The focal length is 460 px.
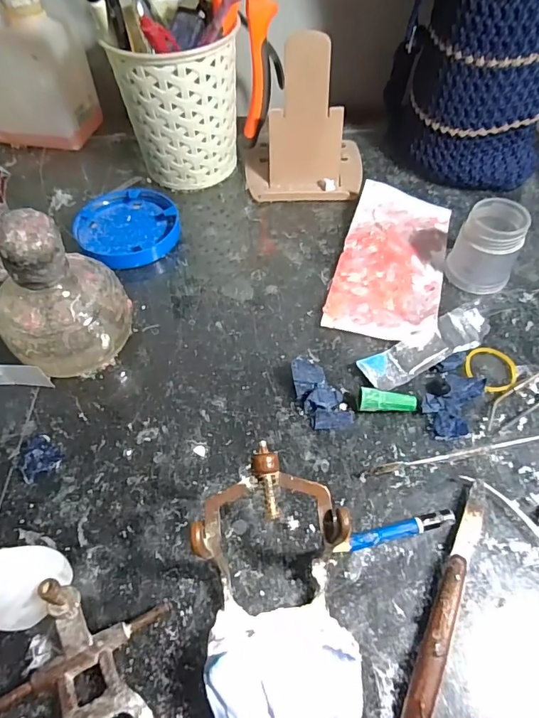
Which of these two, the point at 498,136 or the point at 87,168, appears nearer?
the point at 498,136

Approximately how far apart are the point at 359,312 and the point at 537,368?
116mm

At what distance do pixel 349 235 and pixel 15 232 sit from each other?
23.4 centimetres

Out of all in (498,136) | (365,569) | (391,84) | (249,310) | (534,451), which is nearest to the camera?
(365,569)

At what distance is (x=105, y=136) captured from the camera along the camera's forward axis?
44.9 centimetres

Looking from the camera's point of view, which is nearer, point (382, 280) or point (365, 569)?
point (365, 569)

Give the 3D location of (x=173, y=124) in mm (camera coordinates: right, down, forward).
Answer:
(-73, -179, 353)

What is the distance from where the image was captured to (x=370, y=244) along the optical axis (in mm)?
355

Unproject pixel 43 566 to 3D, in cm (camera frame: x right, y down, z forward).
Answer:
(-10.0, 9.2, 20.5)

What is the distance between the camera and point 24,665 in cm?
20.5

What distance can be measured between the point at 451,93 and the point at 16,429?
1.236 ft

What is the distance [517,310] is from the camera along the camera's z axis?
0.319m

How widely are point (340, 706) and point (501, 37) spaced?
0.390 metres

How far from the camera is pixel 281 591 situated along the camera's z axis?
0.221m

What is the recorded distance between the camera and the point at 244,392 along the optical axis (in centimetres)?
28.8

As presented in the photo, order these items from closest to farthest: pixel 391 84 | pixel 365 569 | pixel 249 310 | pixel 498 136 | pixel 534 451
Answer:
pixel 365 569 < pixel 534 451 < pixel 249 310 < pixel 498 136 < pixel 391 84

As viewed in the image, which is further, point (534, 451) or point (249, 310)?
point (249, 310)

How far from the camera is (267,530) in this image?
0.781ft

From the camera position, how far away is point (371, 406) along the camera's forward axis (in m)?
0.268

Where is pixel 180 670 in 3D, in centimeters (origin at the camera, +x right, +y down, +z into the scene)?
(-3.9, 13.8, 20.5)

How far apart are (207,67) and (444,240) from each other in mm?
215

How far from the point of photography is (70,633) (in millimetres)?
202

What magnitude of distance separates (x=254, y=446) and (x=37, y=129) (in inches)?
14.33
